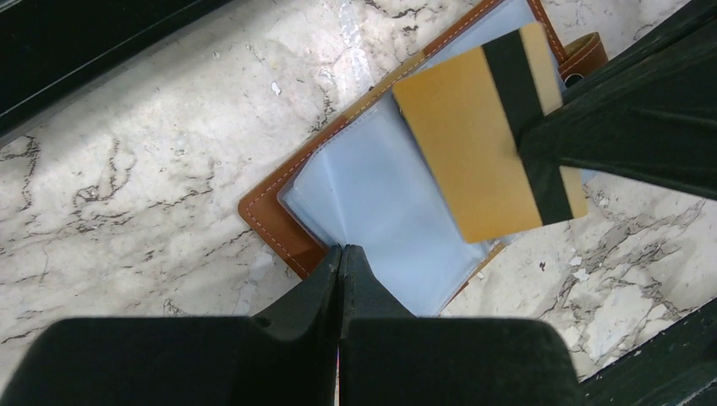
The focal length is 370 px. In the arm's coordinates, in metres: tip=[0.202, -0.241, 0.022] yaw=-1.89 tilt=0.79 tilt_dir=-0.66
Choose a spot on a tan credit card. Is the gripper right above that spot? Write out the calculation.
Tan credit card: pixel (473, 99)
Going straight down, the gripper lands at: (335, 245)
Offset right in the picture ≈ 0.044 m
Offset up in the picture ≈ 0.060 m
Picture right, in the arm's axes = (cos(yaw), sin(yaw)) = (cos(-1.89), sin(-1.89)) = (-0.314, -0.949)
Picture up, in the arm's axes = (-sin(yaw), cos(yaw)) = (0.949, -0.314)
Move = offset right × picture right + offset up × picture up = 0.044 × (-0.314, -0.949) + 0.060 × (0.949, -0.314) = (0.043, -0.061) m
Target = tip + move = (0.202, -0.241) + (0.043, -0.061) = (0.245, -0.302) m
Distance to move = √(0.043² + (-0.061)²) = 0.075 m
Lined up (within 0.02 m)? 0.075 ≥ 0.02, so no
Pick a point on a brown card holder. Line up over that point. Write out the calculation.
Brown card holder: pixel (581, 57)
Going straight down, the gripper lands at: (335, 245)
Offset right in the picture ≈ 0.113 m
Offset up in the picture ≈ 0.085 m
Picture right, in the arm's axes = (cos(yaw), sin(yaw)) = (cos(-1.89), sin(-1.89)) = (-0.314, -0.949)
Picture up, in the arm's axes = (-sin(yaw), cos(yaw)) = (0.949, -0.314)
Move = offset right × picture right + offset up × picture up = 0.113 × (-0.314, -0.949) + 0.085 × (0.949, -0.314) = (0.045, -0.134) m
Target = tip + move = (0.202, -0.241) + (0.045, -0.134) = (0.247, -0.375) m
Distance to move = √(0.045² + (-0.134)²) = 0.141 m
Lined up already (within 0.02 m)? 0.141 ≥ 0.02, so no
